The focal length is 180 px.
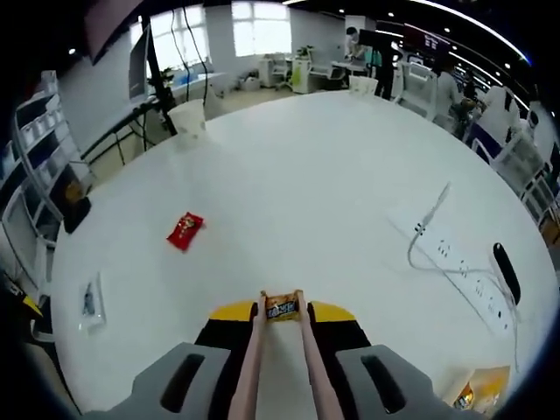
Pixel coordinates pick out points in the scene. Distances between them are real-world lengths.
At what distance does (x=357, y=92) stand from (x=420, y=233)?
0.574m

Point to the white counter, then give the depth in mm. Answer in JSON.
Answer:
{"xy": [350, 201], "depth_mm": 210}

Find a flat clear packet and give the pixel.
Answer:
[88,299]

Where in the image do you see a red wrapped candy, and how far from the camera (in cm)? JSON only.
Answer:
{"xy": [184, 230], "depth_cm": 17.7}

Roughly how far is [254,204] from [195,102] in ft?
0.818

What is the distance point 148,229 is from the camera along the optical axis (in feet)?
0.634

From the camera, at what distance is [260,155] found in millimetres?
277

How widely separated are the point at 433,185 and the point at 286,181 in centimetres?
24.5

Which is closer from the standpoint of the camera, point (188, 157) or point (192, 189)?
point (192, 189)

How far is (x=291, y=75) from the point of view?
2.978 metres

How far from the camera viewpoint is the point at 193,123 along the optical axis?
28.0 cm

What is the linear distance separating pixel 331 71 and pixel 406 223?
3304 millimetres

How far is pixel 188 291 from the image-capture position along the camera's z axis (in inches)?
5.78

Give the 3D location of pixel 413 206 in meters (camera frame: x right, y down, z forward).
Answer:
(0.173, -0.012, 0.202)

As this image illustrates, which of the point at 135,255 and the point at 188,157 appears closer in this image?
the point at 135,255

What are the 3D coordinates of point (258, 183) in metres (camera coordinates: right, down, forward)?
(-0.031, -0.042, 0.235)

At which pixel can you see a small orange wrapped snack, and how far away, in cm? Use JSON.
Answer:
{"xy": [282, 306], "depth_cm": 13.4}

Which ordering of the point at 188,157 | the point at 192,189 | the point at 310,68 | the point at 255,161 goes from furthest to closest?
1. the point at 310,68
2. the point at 188,157
3. the point at 255,161
4. the point at 192,189

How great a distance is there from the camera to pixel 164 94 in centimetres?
43.3

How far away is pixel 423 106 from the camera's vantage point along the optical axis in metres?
1.045

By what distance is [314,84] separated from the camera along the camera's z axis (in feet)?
9.446

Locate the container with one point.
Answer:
[477,389]

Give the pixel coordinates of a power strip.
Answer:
(464, 284)
